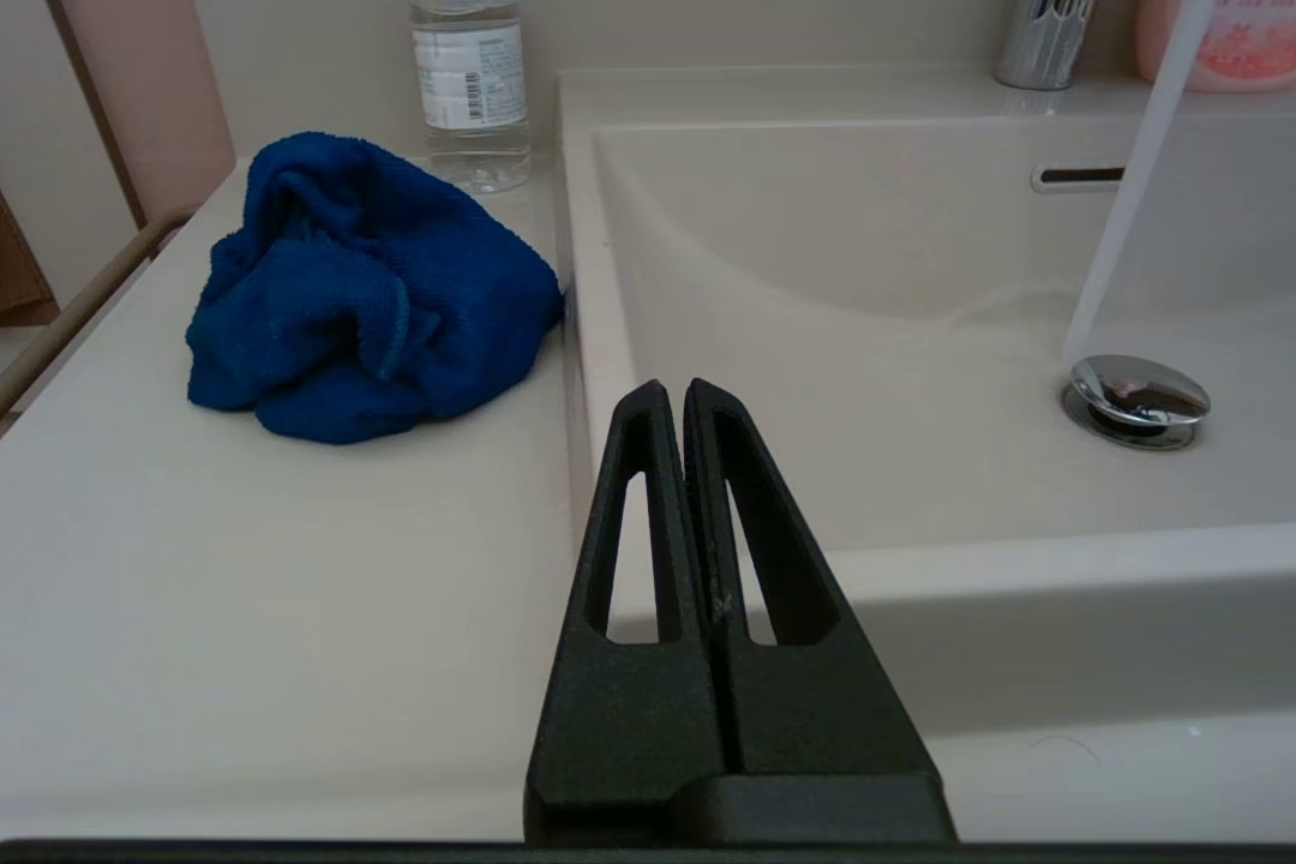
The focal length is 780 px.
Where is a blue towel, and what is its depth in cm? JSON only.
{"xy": [367, 293], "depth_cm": 25.9}
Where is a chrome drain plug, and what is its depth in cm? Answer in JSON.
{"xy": [1139, 393], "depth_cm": 42.5}
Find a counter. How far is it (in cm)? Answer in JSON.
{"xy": [138, 577], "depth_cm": 25.0}
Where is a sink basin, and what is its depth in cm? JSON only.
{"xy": [919, 457], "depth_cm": 39.2}
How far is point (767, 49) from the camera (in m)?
0.533
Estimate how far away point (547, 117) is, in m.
0.532
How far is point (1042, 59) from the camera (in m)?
0.488
